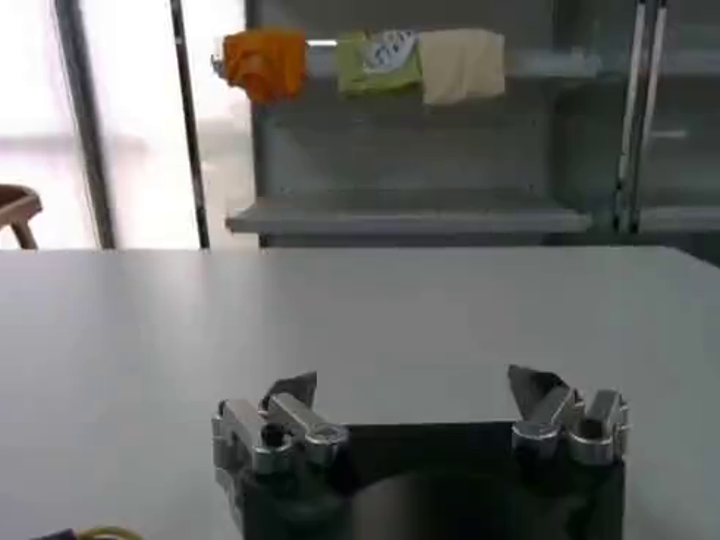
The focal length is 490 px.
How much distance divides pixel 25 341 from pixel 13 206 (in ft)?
4.58

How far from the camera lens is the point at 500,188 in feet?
4.90

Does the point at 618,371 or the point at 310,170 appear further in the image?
the point at 310,170

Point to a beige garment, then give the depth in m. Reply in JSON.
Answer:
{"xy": [462, 63], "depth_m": 1.083}

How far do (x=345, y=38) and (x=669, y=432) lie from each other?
1074mm

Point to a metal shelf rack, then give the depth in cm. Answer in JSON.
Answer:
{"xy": [414, 217], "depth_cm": 118.4}

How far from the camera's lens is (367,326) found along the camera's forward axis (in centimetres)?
41.0

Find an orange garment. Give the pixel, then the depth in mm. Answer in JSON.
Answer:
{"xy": [267, 60], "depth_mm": 1113}

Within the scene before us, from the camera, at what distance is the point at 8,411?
310mm

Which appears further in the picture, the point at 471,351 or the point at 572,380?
the point at 471,351

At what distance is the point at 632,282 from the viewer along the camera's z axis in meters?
0.49

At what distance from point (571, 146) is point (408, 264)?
106.4 cm

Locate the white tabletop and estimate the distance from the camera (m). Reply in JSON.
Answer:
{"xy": [399, 317], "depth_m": 0.425}

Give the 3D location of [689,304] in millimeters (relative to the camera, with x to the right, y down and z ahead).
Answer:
(310, 32, 427)

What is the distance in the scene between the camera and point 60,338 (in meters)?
0.41

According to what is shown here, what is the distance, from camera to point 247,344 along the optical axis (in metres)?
0.39

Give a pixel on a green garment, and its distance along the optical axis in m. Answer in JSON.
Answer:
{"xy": [377, 59], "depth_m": 1.100}

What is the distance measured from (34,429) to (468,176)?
54.46 inches

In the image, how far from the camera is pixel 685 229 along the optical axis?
1.14 m

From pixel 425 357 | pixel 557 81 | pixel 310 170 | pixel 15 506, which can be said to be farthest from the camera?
pixel 310 170

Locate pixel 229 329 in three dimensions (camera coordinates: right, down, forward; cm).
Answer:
(-10.8, 5.0, 41.6)

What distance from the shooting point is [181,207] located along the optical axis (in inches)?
74.28
